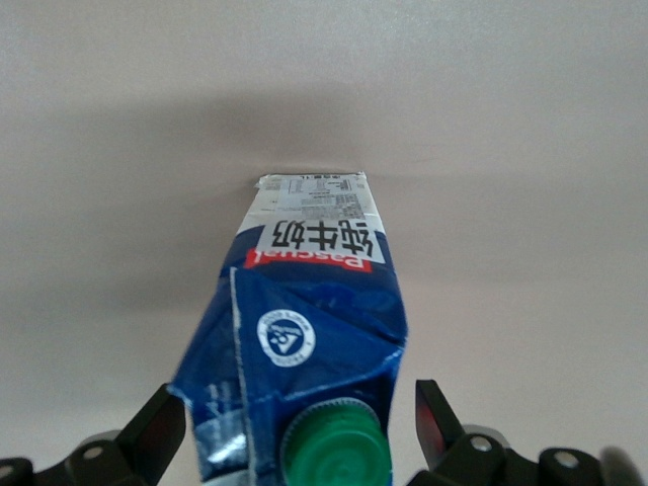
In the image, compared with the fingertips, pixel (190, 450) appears lower.
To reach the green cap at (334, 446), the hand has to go right.
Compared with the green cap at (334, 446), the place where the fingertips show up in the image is higher.
